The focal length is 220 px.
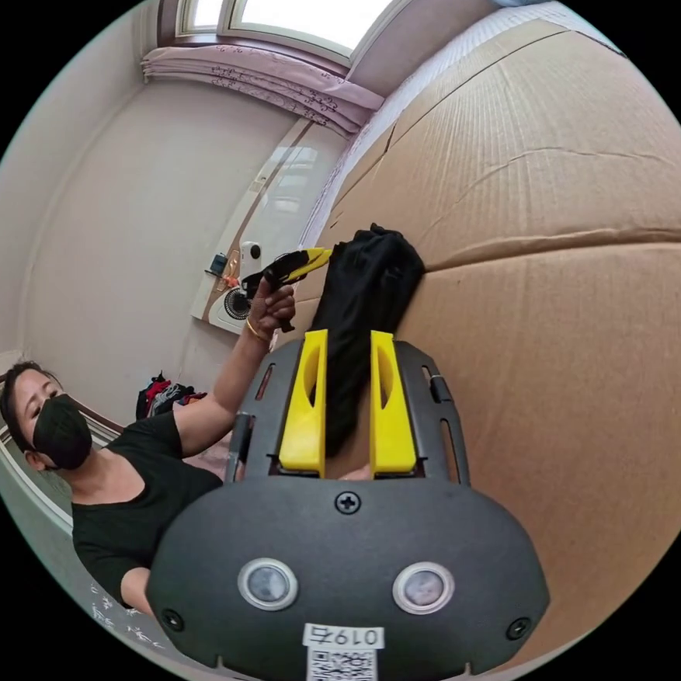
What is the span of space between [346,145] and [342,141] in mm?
75

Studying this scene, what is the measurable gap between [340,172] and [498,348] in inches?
88.36

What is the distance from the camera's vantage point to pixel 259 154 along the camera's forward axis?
1.849 m

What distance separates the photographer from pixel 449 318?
0.198 meters

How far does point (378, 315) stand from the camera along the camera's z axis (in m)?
0.283

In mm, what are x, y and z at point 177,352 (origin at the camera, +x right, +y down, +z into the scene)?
(-1663, 136, 1859)

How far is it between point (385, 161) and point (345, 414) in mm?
851

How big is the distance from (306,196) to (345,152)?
0.754 m

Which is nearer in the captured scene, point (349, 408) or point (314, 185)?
point (349, 408)

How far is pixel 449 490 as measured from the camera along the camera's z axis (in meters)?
0.045

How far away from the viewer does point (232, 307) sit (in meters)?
1.587

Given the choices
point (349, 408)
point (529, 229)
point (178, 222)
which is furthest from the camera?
point (178, 222)

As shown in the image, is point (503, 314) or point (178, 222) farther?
point (178, 222)

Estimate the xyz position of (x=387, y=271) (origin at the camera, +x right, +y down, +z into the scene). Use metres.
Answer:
(0.065, -0.094, 0.284)

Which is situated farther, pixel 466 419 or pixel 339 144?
pixel 339 144

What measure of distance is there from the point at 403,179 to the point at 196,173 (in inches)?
104.67

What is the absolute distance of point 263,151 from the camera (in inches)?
72.97

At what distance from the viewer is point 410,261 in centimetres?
27.0

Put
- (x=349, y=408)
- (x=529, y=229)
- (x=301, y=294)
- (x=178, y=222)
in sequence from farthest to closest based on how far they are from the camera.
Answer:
(x=178, y=222), (x=301, y=294), (x=349, y=408), (x=529, y=229)

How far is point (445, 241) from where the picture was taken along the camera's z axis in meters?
0.234

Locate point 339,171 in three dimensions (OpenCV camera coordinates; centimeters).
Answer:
(-1.8, -167.9, 177.8)

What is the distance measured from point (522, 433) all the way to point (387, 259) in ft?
0.851

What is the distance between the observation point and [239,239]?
74.27 inches
